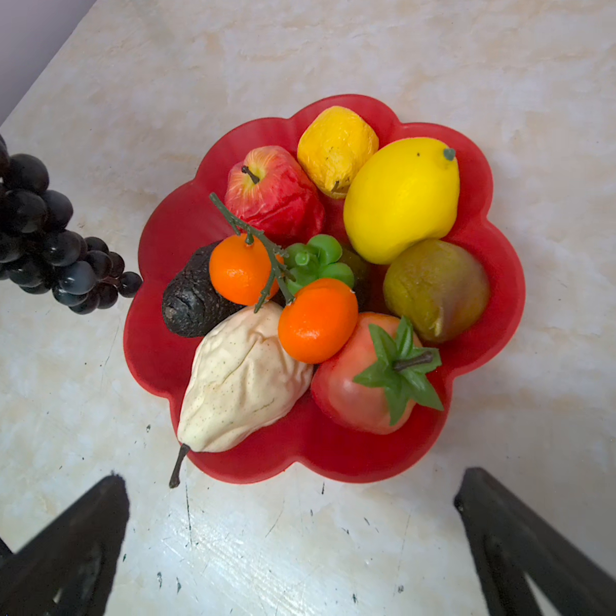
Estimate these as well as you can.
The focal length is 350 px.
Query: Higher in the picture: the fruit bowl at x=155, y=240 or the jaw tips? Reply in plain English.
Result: In the picture, the fruit bowl at x=155, y=240 appears higher than the jaw tips.
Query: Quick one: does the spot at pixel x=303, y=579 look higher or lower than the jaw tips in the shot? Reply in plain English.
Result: The spot at pixel x=303, y=579 is lower in the shot.
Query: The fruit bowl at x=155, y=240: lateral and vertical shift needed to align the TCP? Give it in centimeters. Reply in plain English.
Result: 11 cm to the left and 0 cm up to line up with the fruit bowl at x=155, y=240.
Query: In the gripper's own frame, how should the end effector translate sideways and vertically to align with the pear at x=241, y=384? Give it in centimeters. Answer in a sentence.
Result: The in-plane displacement from the gripper axis to the pear at x=241, y=384 amounts to 3 cm to the left and 3 cm down.
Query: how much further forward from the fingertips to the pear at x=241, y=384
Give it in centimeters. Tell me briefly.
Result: About 8 cm.
